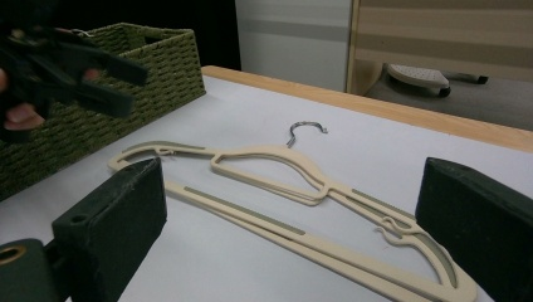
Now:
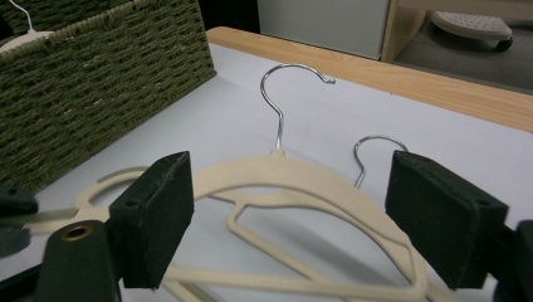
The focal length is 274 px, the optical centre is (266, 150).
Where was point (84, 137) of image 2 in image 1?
[117, 124]
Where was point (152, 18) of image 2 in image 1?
[167, 52]
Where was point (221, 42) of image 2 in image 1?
[210, 74]
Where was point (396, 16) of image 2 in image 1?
[355, 67]
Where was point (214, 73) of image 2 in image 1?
[204, 92]
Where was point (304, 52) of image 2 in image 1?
[269, 82]
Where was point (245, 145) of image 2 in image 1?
[224, 130]
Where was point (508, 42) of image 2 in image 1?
[447, 89]
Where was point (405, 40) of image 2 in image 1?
[366, 87]
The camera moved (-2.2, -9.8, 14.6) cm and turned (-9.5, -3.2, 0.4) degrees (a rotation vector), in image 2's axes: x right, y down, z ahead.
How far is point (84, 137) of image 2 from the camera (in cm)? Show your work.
In image 1: (117, 124)
Lens distortion: small
Corrected for the turn = (117, 124) rotated by (9.5, 3.2, -0.4) degrees = (132, 79)
Parallax in y = 79 - 137 = -58 px
Pixels from centre = 79 - 150 = -71 px
Depth = (focal length * move down - pixels from centre * move ahead) / parallax = (274 * (-9.8) - (-71) * 14.6) / (-58) = (-2685.2 - (-1036.6)) / (-58) = -1648.6 / (-58) = 28.4 cm
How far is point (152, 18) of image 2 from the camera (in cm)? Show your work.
In image 1: (167, 52)
Lens distortion: small
Corrected for the turn = (167, 52) rotated by (9.5, 3.2, -0.4) degrees = (176, 0)
Parallax in x = 176 - 152 = 24 px
Pixels from centre = 176 - 266 = -90 px
Depth = (focal length * move right - pixels from centre * move ahead) / parallax = (274 * (-2.2) - (-90) * 14.6) / 24 = (-602.8 - (-1314)) / 24 = 711.2 / 24 = 29.6 cm
